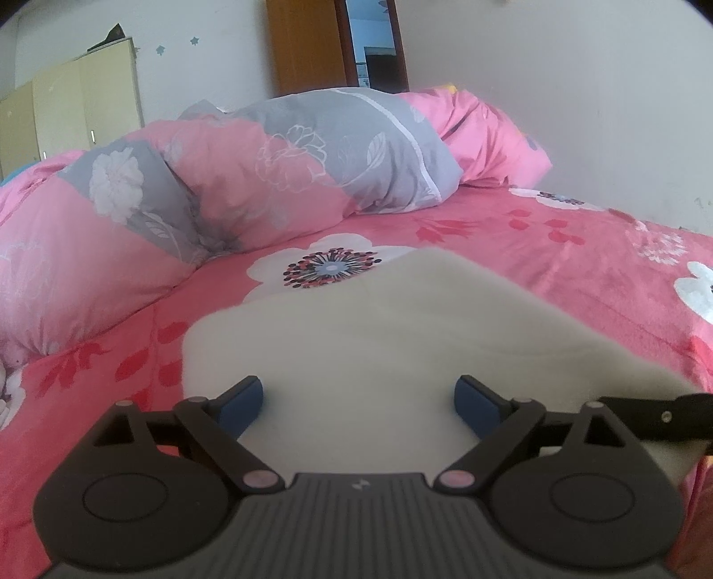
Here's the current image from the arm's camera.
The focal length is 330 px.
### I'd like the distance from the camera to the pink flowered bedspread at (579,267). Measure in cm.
35.5 centimetres.

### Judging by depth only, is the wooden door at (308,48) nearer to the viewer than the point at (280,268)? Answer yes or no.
No.

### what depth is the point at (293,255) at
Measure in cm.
50.7 centimetres.

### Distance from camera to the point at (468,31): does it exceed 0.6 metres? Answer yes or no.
Yes.

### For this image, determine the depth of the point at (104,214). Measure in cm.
35.3 centimetres.

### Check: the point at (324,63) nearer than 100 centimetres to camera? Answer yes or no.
No.

